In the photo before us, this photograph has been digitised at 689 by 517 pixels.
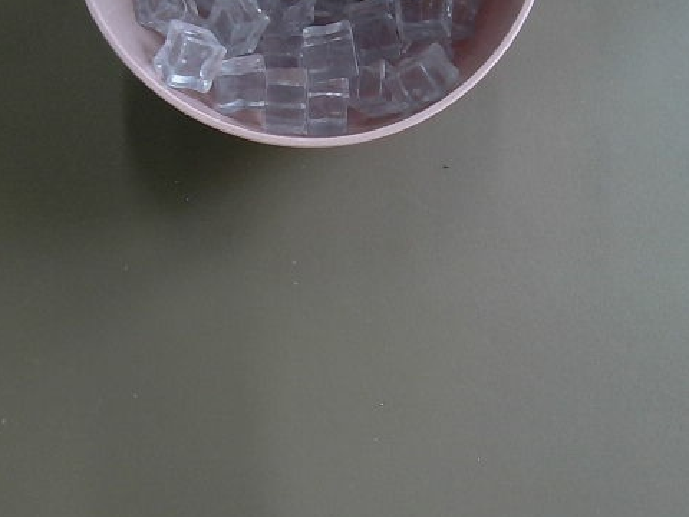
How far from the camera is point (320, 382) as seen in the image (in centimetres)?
36.0

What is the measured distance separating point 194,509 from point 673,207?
1.008 feet

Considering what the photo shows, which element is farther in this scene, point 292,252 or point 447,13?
point 292,252

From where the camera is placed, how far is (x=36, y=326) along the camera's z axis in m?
0.35

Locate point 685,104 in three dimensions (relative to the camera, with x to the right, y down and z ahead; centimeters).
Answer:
(19.0, -8.6, 36.8)

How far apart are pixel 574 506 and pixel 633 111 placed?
218 millimetres

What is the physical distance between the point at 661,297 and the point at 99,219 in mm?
309

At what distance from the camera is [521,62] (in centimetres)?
36.6

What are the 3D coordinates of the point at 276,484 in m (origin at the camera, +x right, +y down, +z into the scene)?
(-0.036, 0.120, 0.358)

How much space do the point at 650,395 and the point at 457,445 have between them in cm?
10.9

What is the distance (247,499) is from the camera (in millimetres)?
357

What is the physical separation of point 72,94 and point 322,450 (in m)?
0.23

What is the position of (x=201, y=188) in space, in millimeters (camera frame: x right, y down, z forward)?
(-78, -38, 359)

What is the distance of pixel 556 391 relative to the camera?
36.3 centimetres

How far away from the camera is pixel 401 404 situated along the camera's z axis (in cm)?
36.1

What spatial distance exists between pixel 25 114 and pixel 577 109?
11.92 inches

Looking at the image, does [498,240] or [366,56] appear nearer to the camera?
[366,56]

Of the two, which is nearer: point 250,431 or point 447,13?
point 447,13

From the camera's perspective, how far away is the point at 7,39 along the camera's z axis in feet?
1.17

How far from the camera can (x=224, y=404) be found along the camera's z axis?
0.36 m

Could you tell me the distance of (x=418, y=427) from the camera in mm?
361
